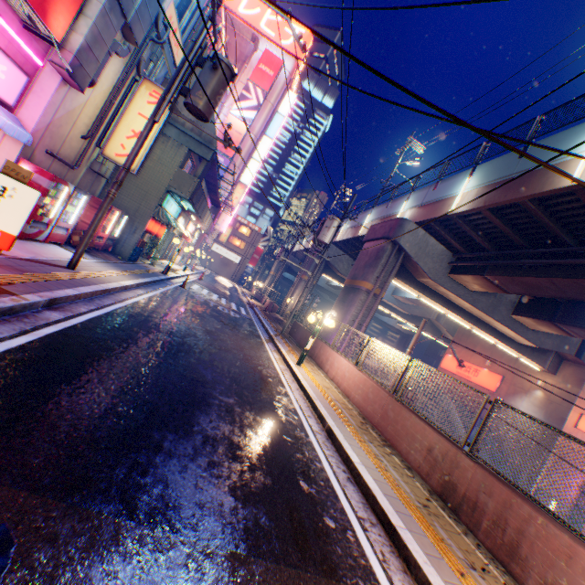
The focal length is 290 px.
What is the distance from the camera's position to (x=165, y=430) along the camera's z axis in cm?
386

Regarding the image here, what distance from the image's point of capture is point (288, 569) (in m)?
2.81

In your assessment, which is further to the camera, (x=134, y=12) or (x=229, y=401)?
(x=134, y=12)

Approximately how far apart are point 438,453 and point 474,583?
2580 millimetres

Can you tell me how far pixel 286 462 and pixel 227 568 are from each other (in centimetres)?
219

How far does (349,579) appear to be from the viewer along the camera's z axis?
3068 millimetres

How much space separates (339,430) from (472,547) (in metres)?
2.84

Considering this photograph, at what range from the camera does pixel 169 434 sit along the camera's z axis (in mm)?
3822

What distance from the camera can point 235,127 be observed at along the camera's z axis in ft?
114

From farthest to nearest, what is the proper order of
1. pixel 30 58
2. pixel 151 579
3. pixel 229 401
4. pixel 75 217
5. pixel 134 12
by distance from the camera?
pixel 75 217, pixel 134 12, pixel 30 58, pixel 229 401, pixel 151 579

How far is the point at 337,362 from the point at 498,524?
24.2 feet

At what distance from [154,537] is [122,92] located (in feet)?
44.6

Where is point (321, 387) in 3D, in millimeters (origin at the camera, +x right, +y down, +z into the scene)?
(962, 3161, 9773)

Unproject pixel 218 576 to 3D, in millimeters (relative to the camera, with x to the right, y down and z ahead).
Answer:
(-608, 2344, 2416)

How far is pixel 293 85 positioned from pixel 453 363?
43170 millimetres

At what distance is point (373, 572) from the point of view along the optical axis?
10.9 feet

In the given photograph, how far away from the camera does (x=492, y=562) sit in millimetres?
4398

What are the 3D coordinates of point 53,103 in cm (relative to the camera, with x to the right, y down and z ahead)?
(-668, -528, 818)

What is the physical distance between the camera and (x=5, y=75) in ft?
23.0

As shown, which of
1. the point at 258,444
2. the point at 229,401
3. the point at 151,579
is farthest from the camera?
the point at 229,401

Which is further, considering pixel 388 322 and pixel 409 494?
pixel 388 322

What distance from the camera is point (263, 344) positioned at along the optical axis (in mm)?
13086

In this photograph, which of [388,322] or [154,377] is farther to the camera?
[388,322]
